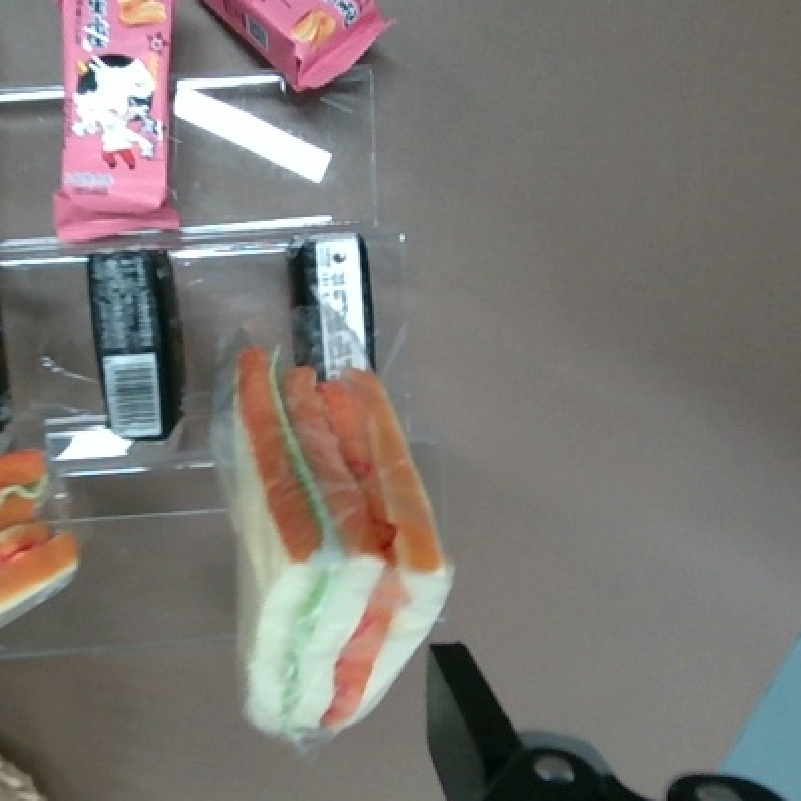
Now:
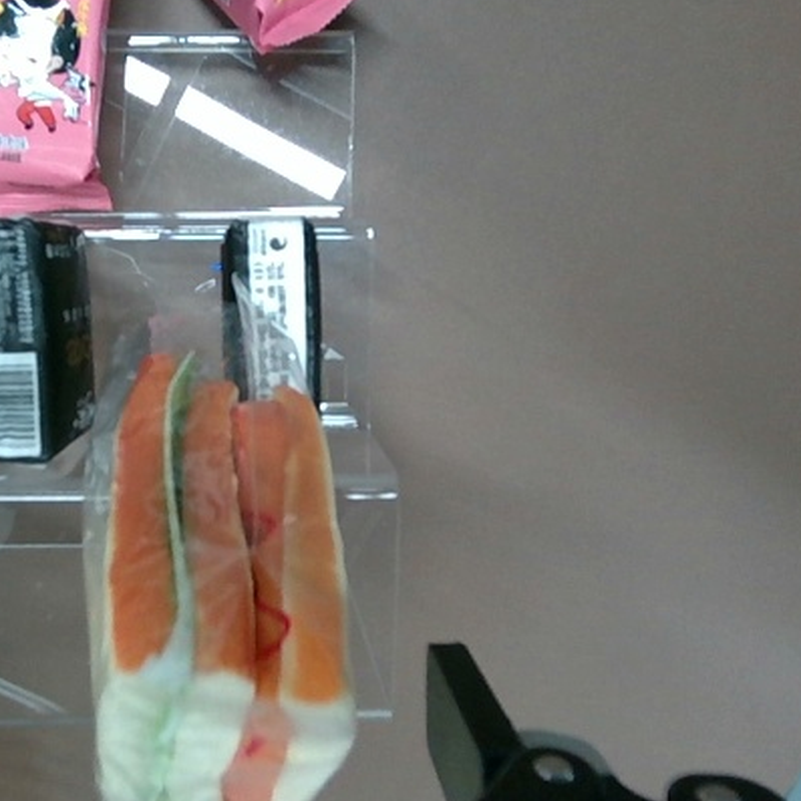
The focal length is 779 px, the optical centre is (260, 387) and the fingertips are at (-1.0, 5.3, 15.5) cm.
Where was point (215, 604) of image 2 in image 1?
[345, 517]
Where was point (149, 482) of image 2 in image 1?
[277, 442]
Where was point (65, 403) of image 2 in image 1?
[174, 392]
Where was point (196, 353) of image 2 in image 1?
[281, 346]
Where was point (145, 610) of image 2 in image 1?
[301, 524]
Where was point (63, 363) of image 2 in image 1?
[172, 360]
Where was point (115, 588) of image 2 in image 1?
[274, 513]
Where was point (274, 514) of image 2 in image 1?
[368, 460]
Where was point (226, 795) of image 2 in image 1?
[339, 671]
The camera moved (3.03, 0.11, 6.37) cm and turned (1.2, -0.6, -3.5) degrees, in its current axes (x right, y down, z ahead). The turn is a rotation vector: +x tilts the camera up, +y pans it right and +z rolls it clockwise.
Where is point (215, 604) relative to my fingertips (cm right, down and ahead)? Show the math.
Match in image 1: (345, 517)
Lens distortion: small
With the camera's turn undone = (345, 517) rotated by (-1.2, 0.6, 3.5) degrees = (345, 539)
Parallax in x = 345 − 215 = 130 px
Pixels from centre = 345 − 260 = 85 px
Depth = (focal length × move right − pixels from centre × move ahead) ÷ parallax = (779 × 3.03 − 85 × 6.37) ÷ 130 = (2360.37 − 541.45) ÷ 130 = 1818.92 ÷ 130 = 14.0 cm
Right of the camera = (x − centre x) × depth ÷ focal length = (215 − 260) × 14.0 ÷ 779 = -0.8 cm
Down from the camera = (y − centre y) × depth ÷ focal length = (604 − 387) × 14.0 ÷ 779 = 3.9 cm
Offset = (right, down, depth) − fingertips = (-0.8, 3.9, 14.0) − (-1.0, 5.3, 15.5) = (0.2, -1.4, -1.5) cm
Is that point where the fingertips would close? maybe
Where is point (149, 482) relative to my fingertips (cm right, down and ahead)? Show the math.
Match in image 1: (277, 442)
Lens distortion: small
With the camera's turn undone = (277, 442) rotated by (-1.2, 0.6, 3.5) degrees = (281, 460)
Parallax in x = 281 − 149 = 132 px
Pixels from centre = 281 − 260 = 21 px
Depth = (focal length × move right − pixels from centre × move ahead) ÷ parallax = (779 × 3.03 − 21 × 6.37) ÷ 132 = (2360.37 − 133.77) ÷ 132 = 2226.6 ÷ 132 = 16.9 cm
Right of the camera = (x − centre x) × depth ÷ focal length = (149 − 260) × 16.9 ÷ 779 = -2.4 cm
Down from the camera = (y − centre y) × depth ÷ focal length = (482 − 387) × 16.9 ÷ 779 = 2.1 cm
Offset = (right, down, depth) − fingertips = (-2.4, 2.1, 16.9) − (-1.0, 5.3, 15.5) = (-1.4, -3.2, 1.4) cm
Is that point where the fingertips would close? no
